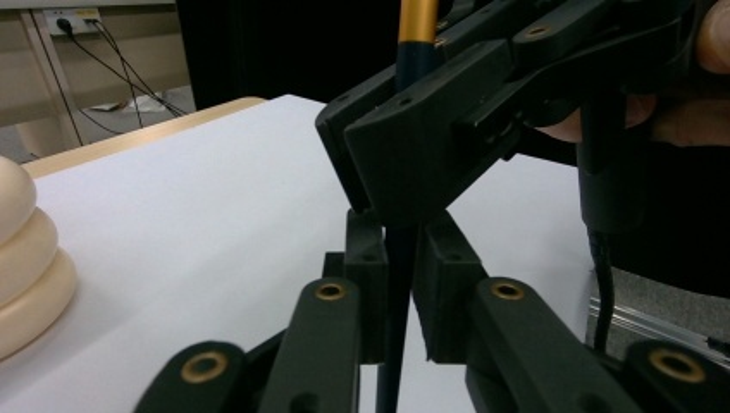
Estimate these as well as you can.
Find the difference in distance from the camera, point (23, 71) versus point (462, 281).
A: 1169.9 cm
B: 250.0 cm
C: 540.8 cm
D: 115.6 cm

D

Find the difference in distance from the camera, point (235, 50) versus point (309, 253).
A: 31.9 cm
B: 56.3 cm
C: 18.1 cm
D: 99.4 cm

D

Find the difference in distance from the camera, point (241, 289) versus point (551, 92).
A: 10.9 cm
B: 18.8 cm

B

